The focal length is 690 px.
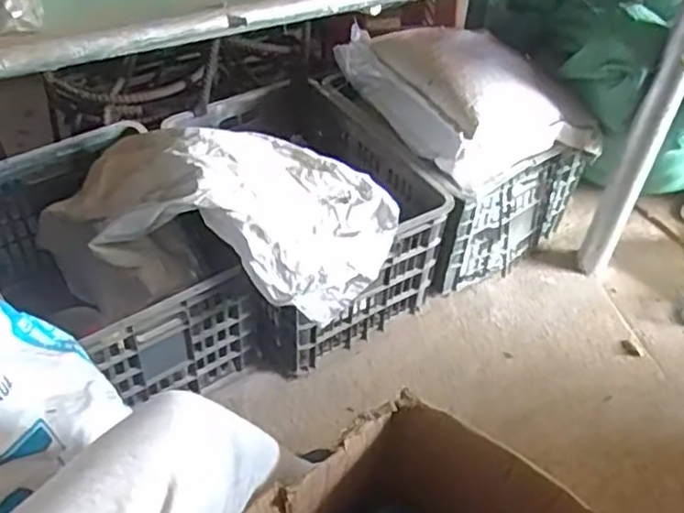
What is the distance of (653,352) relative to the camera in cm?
132.0

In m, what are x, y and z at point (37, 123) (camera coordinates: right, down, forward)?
(-0.770, -0.337, 1.739)

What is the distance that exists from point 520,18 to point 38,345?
3.610 ft

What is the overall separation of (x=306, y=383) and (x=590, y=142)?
70.6cm

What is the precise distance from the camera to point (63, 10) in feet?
2.812

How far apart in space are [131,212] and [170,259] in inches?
4.88

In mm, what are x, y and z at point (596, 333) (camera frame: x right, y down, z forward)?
(500, 152, 1352)

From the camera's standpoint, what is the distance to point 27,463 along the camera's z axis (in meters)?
0.689

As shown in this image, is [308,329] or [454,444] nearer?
[454,444]

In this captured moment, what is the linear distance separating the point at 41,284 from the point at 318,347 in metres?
0.578

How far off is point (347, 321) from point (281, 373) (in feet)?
0.489

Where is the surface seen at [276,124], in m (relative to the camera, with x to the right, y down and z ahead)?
(-0.138, -0.280, 1.453)

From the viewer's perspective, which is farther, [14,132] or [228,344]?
[14,132]

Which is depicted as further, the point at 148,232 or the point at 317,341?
the point at 317,341

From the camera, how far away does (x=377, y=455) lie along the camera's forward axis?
0.812m

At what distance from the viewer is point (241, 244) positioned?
101.5 centimetres

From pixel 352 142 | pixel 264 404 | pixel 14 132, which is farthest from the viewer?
pixel 14 132

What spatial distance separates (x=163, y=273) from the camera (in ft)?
3.753

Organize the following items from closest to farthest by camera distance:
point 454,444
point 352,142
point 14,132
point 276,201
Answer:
1. point 454,444
2. point 276,201
3. point 352,142
4. point 14,132

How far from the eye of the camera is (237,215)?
3.185 ft

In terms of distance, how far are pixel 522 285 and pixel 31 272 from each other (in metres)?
0.991

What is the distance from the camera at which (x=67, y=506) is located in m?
0.491

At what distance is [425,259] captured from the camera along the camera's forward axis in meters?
1.244
